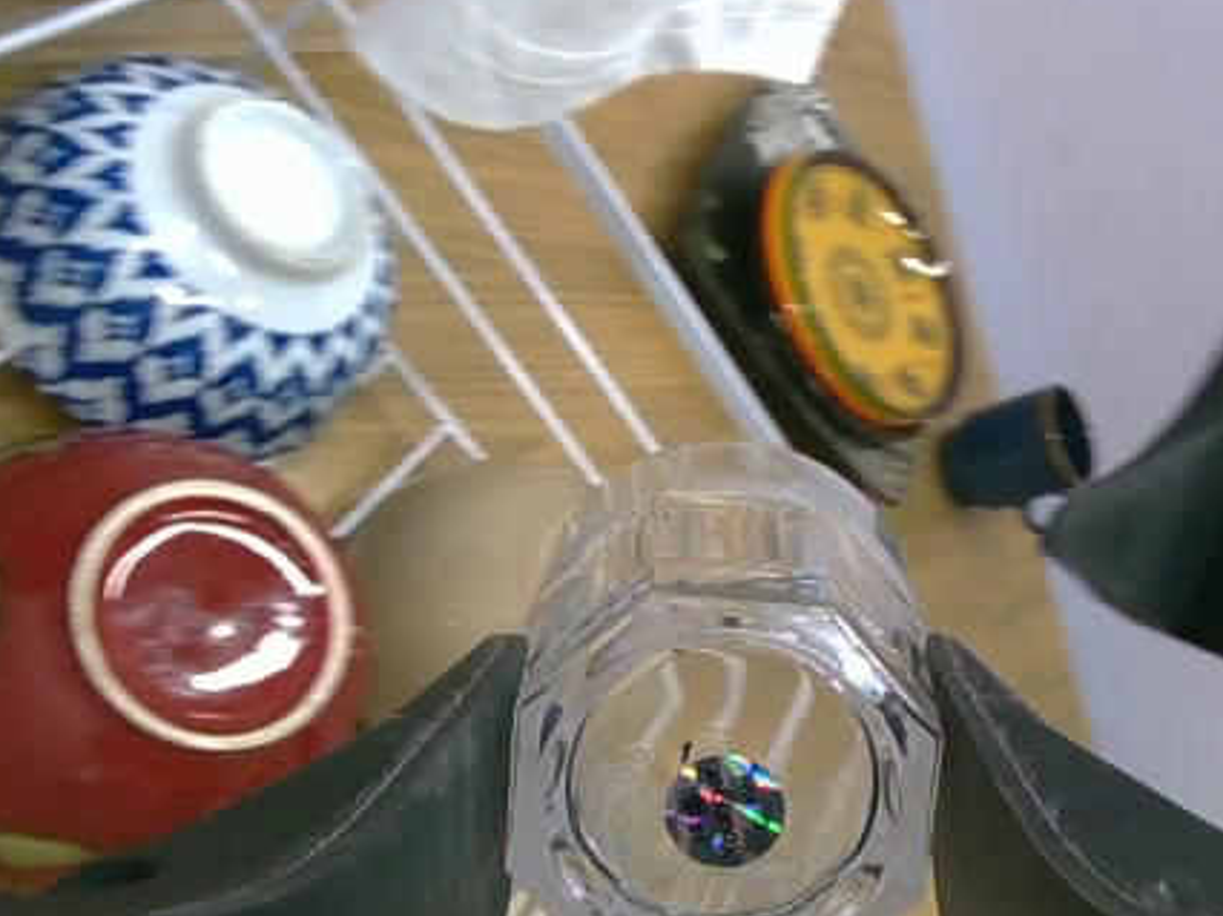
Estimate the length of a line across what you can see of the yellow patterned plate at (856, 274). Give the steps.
True size ≈ 14.9 cm
Edge pixels: (795, 160), (925, 419)
Size in pixels = √((925 − 795)² + (419 − 160)²) = 290 px
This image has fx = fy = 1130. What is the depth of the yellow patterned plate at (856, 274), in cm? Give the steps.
Depth = focal length × true size ÷ size in pixels = 1130 × 14.9 ÷ 290 = 58.1 cm
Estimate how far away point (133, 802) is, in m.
0.224
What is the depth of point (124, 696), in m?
0.218
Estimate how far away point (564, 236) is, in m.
0.479
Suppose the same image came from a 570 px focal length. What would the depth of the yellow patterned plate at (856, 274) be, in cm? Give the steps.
Depth = focal length × true size ÷ size in pixels = 570 × 14.9 ÷ 290 = 29.3 cm
